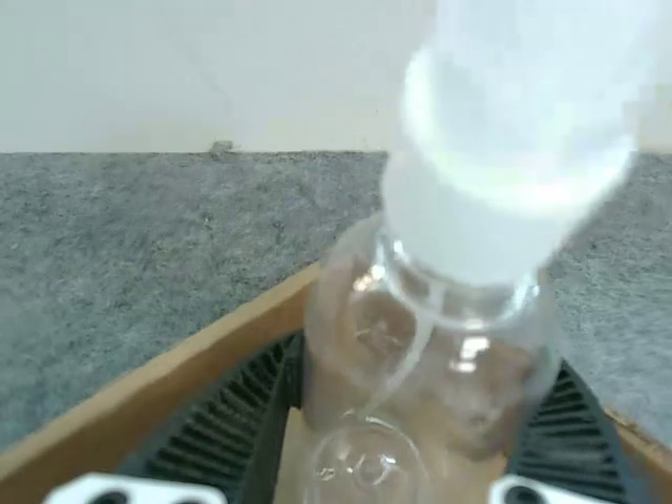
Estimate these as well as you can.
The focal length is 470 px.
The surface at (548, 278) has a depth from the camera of 7.8 inches.
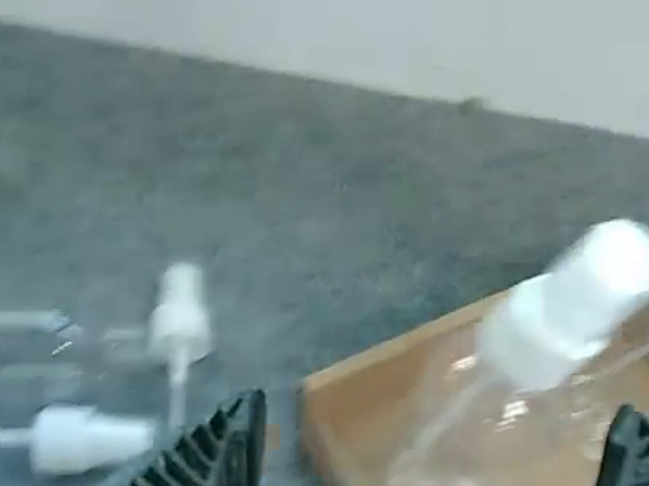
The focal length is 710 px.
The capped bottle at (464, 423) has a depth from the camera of 7.7 inches.
